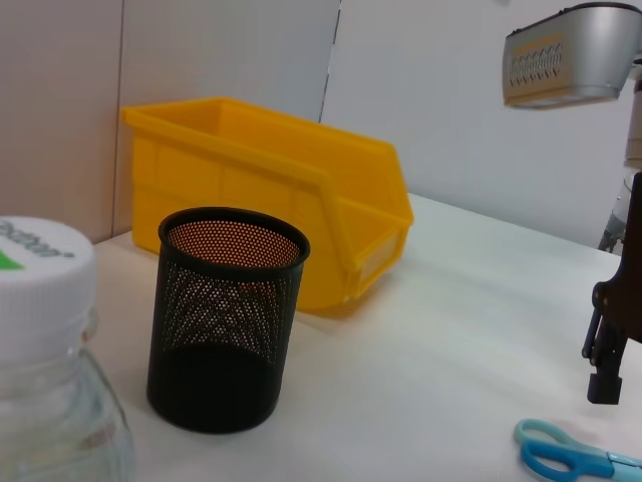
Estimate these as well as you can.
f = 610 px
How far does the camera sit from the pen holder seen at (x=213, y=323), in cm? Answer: 31.4 cm.
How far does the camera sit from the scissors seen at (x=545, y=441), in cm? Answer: 37.9 cm.
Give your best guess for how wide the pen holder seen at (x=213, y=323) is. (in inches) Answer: 2.9 in.
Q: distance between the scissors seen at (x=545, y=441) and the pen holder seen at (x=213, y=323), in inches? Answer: 8.6 in.
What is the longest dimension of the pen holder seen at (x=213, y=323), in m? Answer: 0.128 m.
